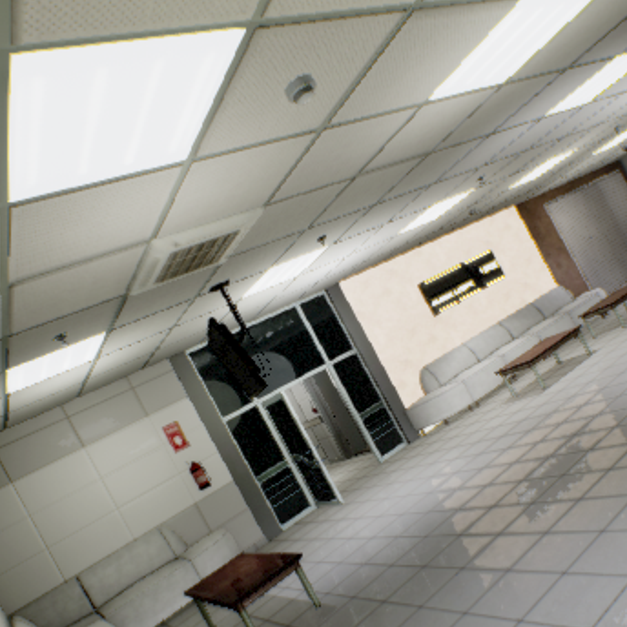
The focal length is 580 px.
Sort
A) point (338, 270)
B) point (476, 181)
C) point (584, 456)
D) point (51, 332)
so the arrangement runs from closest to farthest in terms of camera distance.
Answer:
point (51, 332)
point (584, 456)
point (476, 181)
point (338, 270)

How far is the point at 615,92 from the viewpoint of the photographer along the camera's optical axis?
7.77 m

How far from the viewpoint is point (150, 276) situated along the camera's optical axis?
475cm

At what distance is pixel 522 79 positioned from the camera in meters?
5.26

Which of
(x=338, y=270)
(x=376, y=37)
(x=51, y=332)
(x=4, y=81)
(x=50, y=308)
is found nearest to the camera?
(x=4, y=81)

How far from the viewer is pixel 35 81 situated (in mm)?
2211

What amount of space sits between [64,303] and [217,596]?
117 inches

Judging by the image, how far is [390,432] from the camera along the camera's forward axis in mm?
10629

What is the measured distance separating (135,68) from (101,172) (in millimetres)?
730

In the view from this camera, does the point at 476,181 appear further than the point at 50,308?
Yes

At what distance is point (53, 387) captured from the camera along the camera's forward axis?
22.7 feet

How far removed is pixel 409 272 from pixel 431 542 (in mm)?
7446

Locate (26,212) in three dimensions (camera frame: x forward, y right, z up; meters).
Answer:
(2.99, -1.42, 0.48)

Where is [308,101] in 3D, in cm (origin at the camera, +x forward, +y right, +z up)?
(328, -2, 111)

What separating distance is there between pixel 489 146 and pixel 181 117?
493cm

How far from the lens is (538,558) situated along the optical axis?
3.95 metres

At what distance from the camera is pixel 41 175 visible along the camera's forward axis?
277cm

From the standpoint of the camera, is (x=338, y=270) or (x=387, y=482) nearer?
(x=387, y=482)

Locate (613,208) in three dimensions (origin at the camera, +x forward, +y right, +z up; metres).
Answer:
(16.11, 8.14, 2.74)

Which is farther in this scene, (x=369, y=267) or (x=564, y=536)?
(x=369, y=267)

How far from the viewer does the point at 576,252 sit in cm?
1474

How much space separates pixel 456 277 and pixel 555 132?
4706 millimetres

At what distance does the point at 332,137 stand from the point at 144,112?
173 cm
